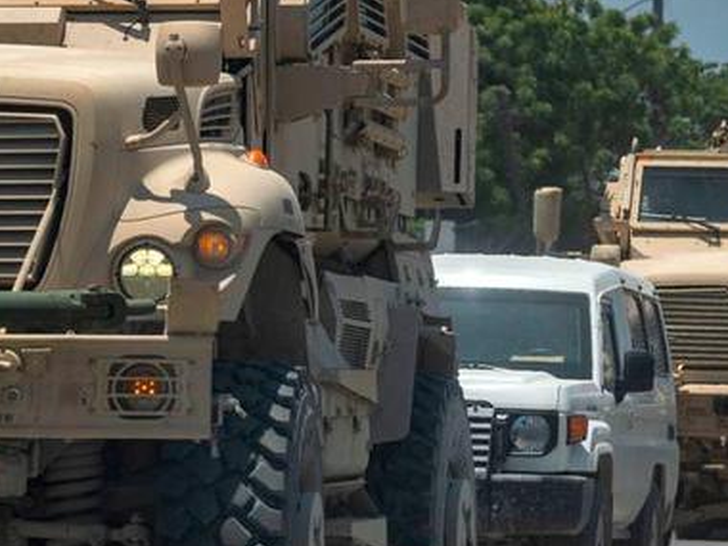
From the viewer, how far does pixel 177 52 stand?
8149mm

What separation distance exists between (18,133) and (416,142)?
426 centimetres

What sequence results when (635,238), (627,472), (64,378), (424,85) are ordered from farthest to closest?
(635,238), (627,472), (424,85), (64,378)

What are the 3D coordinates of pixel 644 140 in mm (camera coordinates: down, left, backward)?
(-2288, -4847, -48463)

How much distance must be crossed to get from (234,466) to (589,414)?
7.02 meters

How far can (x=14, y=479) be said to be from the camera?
305 inches

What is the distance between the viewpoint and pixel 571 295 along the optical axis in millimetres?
15585

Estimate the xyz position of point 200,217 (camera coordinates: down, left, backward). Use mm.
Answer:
(-162, 477, -8088)

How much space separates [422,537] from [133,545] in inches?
109

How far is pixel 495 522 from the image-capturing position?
1399 cm

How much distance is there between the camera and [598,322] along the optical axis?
50.8 feet

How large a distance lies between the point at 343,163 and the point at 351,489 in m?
1.43

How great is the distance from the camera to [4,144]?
8.23m

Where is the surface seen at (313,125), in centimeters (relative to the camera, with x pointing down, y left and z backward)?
(-53, 18, -1006)

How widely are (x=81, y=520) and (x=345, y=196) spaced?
281 centimetres

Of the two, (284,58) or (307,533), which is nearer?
(307,533)

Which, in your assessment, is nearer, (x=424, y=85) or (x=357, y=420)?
(x=357, y=420)

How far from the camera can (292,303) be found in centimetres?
863

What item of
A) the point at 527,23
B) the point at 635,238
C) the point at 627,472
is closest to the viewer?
the point at 627,472

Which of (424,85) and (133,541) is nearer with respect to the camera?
(133,541)

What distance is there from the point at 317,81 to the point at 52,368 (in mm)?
2294

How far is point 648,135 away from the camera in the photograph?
49477 mm

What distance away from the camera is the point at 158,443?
8109 millimetres
